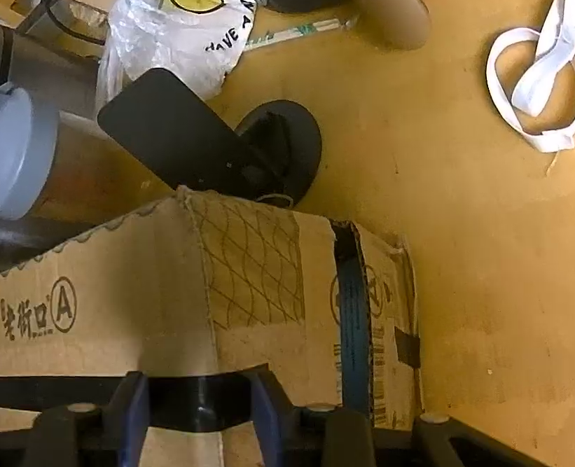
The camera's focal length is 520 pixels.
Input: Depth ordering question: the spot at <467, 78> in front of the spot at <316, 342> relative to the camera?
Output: No.
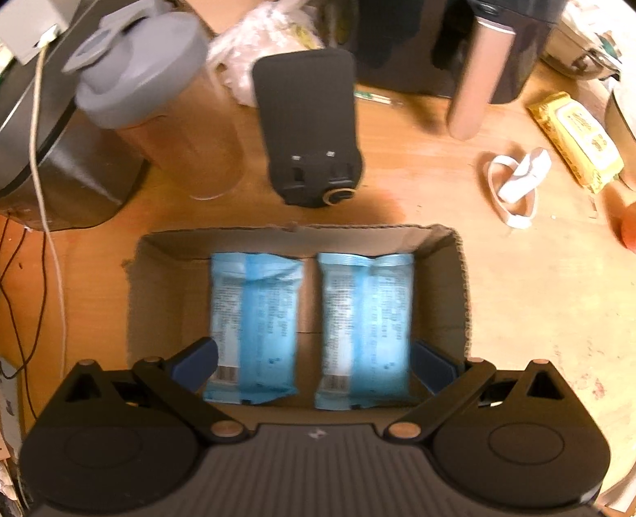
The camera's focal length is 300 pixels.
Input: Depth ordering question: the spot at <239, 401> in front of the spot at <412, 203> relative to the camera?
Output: Yes.
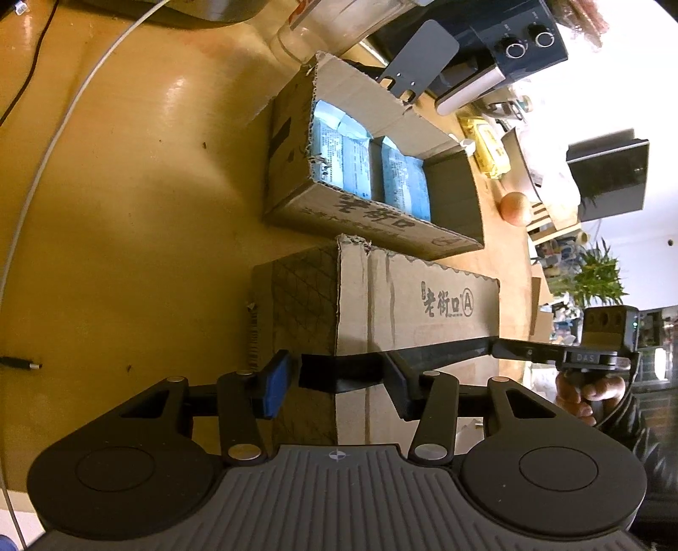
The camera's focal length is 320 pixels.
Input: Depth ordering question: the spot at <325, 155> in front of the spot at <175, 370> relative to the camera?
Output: No.
